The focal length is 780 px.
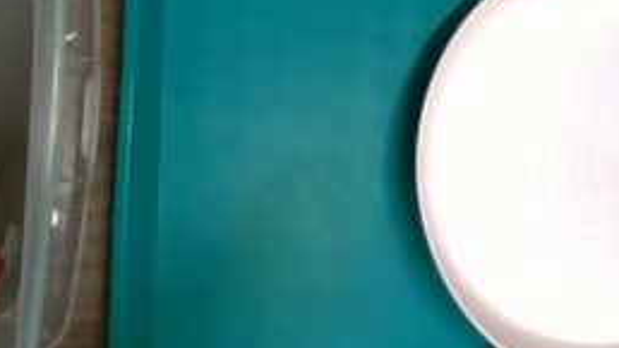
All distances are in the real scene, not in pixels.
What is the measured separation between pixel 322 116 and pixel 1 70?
0.13 metres

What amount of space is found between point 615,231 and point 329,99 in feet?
0.46

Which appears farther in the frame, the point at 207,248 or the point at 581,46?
the point at 581,46

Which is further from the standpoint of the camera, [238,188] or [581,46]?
[581,46]

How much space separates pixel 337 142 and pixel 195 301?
0.282 ft

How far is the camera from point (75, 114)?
0.973ft

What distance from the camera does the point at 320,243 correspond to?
0.32 meters

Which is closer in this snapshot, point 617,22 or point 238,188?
point 238,188

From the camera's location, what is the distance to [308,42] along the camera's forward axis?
321mm

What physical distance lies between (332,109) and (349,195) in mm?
36

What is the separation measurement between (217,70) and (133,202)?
6.3 centimetres

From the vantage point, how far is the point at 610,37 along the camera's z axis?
34.6cm

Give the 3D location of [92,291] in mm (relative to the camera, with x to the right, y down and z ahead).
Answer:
(-85, 46, 302)

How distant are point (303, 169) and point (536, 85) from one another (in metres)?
0.11

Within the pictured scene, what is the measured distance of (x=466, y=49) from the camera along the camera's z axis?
0.33 metres

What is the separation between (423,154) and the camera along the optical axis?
314 millimetres

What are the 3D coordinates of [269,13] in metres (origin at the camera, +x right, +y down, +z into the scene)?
(-0.016, -0.065, 0.318)

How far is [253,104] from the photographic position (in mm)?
316

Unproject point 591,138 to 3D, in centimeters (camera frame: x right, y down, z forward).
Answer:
(12.3, -1.6, 34.3)

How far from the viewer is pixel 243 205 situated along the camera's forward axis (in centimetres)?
31.3

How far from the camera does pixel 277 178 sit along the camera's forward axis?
31.7 cm
